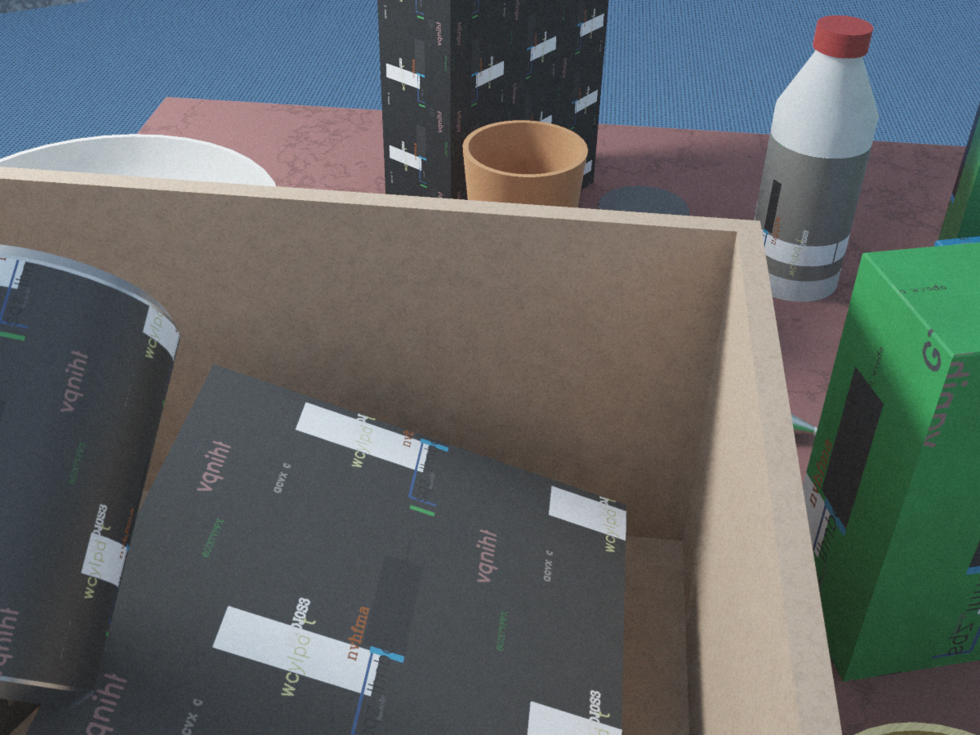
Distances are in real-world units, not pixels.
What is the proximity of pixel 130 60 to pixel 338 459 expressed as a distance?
7.614 feet

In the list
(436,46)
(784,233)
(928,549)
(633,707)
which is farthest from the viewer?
(784,233)

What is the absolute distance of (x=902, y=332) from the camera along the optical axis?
0.39 m

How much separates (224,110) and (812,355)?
0.51 metres

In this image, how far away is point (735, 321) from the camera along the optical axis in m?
0.41

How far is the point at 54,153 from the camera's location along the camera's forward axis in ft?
2.23

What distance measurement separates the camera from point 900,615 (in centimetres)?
44.6

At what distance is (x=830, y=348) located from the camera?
0.66 meters

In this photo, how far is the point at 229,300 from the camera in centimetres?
47.1

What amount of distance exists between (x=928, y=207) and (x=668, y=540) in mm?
397

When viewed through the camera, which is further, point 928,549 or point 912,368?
point 928,549

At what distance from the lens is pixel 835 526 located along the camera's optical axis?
0.46 meters

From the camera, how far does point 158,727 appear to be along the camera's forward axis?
31.8 centimetres

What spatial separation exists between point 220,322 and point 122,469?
7.42 inches

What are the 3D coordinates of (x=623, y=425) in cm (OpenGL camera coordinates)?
(5.8, -2.5, -48.8)

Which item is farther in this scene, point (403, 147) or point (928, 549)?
point (403, 147)

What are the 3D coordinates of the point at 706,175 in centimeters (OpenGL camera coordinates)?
(15.8, 14.1, -82.3)

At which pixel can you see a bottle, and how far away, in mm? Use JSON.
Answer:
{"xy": [817, 162], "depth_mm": 636}
